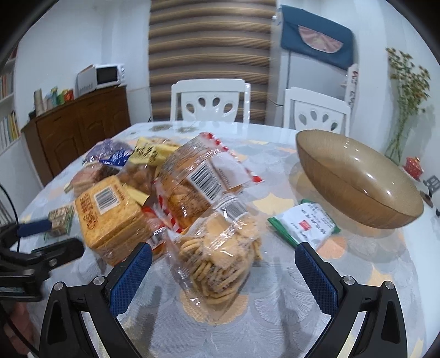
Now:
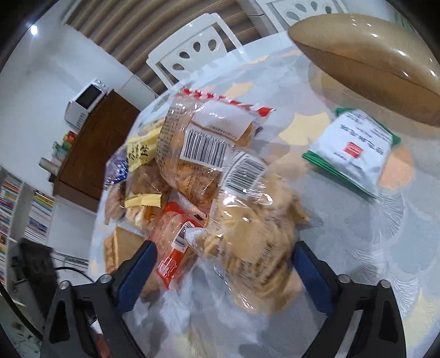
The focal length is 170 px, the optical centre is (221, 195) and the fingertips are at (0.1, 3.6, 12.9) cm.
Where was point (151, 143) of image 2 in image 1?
[162, 153]
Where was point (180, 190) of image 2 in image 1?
[172, 200]
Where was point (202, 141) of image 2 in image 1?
[208, 176]
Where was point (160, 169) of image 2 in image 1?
[157, 176]
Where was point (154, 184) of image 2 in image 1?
[146, 185]
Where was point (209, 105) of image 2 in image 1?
[225, 155]
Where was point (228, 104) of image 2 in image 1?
[236, 161]
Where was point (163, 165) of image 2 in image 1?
[169, 174]
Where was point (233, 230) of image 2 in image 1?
[215, 239]
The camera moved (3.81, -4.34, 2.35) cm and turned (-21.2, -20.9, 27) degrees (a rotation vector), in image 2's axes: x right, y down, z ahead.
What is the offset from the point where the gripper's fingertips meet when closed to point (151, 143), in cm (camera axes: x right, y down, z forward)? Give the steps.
In image 1: (162, 153)
Lens distortion: small
With the camera's turn undone = (162, 153) rotated by (21.2, 20.9, -27) degrees = (193, 106)
Shift in x = 193 - 151 = 42 px
Pixels from centre = 193 - 221 = -28 px
Depth = (focal length × move right - pixels from centre × move ahead) / shift = (170 × 3.81 - (-28) × 2.35) / 42 = (647.7 - (-65.8)) / 42 = 713.5 / 42 = 17.0 cm
Right of the camera ≈ -7.6 cm
Down from the camera ≈ -5.7 cm
Offset = (right, down, depth) - fingertips = (-7.6, -5.7, 17.0) - (0.1, 3.6, 12.9) = (-7.7, -9.3, 4.1) cm
Is that point where the fingertips would close? no
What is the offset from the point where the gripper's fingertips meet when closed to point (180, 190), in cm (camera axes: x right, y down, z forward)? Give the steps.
In image 1: (172, 200)
Lens distortion: small
With the camera's turn undone = (172, 200) rotated by (21.2, 20.9, -27) degrees = (226, 145)
Shift in x = 226 - 180 = 46 px
Pixels from centre = 226 - 221 = 5 px
Depth = (focal length × move right - pixels from centre × move ahead) / shift = (170 × 3.81 - 5 × 2.35) / 46 = (647.7 - 11.75) / 46 = 635.95 / 46 = 13.8 cm
Right of the camera = (x - centre x) × depth / focal length = (180 - 221) × 13.8 / 170 = -3.3 cm
Down from the camera = (y - centre y) × depth / focal length = (190 - 195) × 13.8 / 170 = -0.4 cm
Offset = (right, down, depth) - fingertips = (-3.3, -0.4, 13.8) - (0.1, 3.6, 12.9) = (-3.4, -4.0, 0.9) cm
Is that point where the fingertips would close? no
